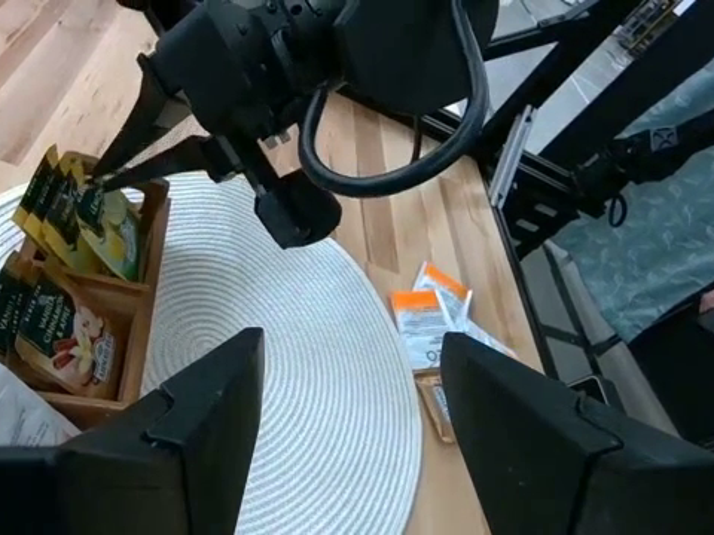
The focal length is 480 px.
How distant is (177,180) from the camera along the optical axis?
1.385 ft

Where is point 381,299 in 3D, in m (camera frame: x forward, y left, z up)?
(0.473, -0.023, -0.031)

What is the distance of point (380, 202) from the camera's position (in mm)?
571

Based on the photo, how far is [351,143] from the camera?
2.038ft

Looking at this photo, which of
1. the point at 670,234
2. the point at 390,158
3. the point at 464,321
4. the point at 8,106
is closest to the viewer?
the point at 8,106

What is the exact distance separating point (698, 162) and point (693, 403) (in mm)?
1053

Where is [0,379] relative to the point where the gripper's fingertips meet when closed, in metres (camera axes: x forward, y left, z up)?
(0.092, 0.161, -0.030)

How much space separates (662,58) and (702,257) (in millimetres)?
864

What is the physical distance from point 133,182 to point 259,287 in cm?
14.7

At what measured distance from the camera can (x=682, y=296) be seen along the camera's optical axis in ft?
7.11

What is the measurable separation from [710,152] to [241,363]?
2685mm

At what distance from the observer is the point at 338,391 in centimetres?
38.1

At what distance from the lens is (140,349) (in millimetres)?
269

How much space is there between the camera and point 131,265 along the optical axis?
314 millimetres

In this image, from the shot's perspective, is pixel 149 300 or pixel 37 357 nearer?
pixel 37 357

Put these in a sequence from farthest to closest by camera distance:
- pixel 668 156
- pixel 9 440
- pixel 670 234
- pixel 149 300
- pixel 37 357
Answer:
pixel 670 234
pixel 668 156
pixel 149 300
pixel 37 357
pixel 9 440

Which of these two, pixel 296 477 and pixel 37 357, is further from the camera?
pixel 296 477

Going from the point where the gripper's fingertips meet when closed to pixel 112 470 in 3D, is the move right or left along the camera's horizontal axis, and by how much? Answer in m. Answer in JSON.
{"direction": "left", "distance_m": 0.022}

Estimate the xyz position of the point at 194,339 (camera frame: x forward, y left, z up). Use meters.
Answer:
(0.342, 0.119, -0.052)

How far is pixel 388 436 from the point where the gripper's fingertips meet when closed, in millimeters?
295

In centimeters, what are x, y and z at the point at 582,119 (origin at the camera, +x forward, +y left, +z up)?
(237.4, -106.6, 70.4)

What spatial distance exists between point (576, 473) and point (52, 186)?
30.6 cm

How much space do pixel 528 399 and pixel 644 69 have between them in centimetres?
258.8

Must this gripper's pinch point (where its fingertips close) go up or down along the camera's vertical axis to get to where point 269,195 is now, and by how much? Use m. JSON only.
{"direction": "up", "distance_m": 0.060}

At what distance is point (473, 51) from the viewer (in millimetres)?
193

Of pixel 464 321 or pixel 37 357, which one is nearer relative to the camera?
pixel 37 357

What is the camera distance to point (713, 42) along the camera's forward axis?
81.80 inches
